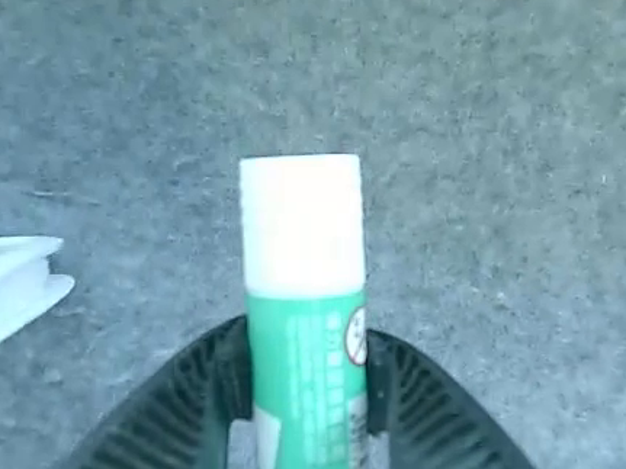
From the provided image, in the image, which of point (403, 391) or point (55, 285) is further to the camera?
point (55, 285)

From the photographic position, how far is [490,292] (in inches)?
9.22

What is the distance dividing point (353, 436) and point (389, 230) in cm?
12.8

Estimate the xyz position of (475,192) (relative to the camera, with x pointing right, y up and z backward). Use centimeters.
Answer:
(6.0, 1.6, -23.8)

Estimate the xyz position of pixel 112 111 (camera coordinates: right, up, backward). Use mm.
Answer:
(-76, 47, -253)

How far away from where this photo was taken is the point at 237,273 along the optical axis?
0.243m

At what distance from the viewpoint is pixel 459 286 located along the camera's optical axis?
23.5 cm

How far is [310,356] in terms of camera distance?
0.379 ft

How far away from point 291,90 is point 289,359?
153 millimetres

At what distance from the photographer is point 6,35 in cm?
25.9

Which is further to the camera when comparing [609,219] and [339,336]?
[609,219]

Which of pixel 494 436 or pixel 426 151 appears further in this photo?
pixel 426 151

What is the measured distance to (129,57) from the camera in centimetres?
25.5

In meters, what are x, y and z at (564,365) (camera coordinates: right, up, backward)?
(0.089, -0.046, -0.230)

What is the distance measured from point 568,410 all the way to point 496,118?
10.8 centimetres

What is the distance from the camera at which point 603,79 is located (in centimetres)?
23.9

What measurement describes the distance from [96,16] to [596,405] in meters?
0.235

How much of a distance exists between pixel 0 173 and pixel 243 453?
5.45 inches

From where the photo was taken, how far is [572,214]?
0.235m

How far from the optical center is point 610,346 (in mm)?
229

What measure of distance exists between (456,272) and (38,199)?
158 millimetres
